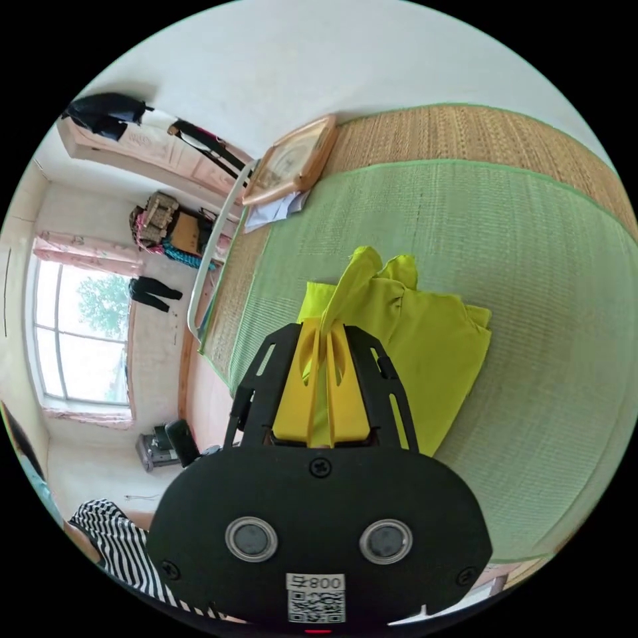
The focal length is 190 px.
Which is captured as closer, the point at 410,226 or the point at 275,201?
the point at 410,226

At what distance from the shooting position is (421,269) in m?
0.386

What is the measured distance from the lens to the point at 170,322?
127.42 inches

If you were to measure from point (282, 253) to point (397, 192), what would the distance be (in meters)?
0.491

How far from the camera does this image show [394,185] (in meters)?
0.451

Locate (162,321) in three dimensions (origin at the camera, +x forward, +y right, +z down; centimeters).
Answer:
(309.9, -320.6, -8.9)

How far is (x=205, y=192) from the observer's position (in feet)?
5.974

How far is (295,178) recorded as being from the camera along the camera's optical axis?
608 mm

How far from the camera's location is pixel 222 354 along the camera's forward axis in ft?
3.005

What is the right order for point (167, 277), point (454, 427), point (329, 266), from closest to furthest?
point (454, 427) → point (329, 266) → point (167, 277)

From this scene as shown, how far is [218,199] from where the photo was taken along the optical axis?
6.656 feet

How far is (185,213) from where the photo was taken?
7.134 ft

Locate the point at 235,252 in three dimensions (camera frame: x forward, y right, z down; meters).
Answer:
(1.023, -0.493, -0.445)

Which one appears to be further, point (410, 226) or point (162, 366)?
point (162, 366)

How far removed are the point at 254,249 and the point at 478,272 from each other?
93.2cm

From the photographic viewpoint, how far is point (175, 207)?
6.095 ft

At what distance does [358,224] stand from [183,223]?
3049mm

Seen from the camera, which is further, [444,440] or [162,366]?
[162,366]

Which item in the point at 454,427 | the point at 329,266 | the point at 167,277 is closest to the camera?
the point at 454,427

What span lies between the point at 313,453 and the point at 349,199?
0.711 metres

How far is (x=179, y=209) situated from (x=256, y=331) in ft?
9.090

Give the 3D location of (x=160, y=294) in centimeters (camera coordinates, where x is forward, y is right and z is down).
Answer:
(291.7, -311.3, -62.7)

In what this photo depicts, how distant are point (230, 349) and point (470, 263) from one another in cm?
99.0
